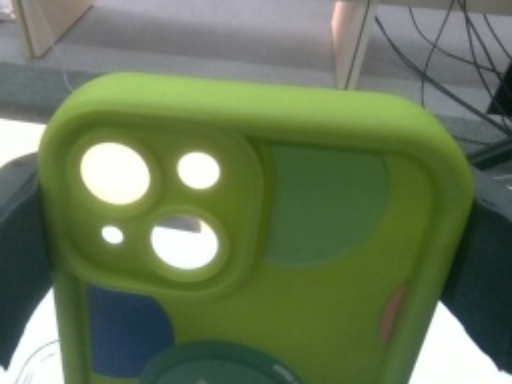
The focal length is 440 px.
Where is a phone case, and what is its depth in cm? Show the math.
Location: (260, 204)
Endpoints: (49, 229), (462, 229)
Size in pixels = 462 - 49 = 413 px
Physical size ≈ 7.6 cm
Depth = focal length * physical size / size in pixels = 440 * 7.6 / 413 = 8.1 cm
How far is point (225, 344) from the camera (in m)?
0.089
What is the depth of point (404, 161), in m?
0.074
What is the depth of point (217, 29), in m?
1.879
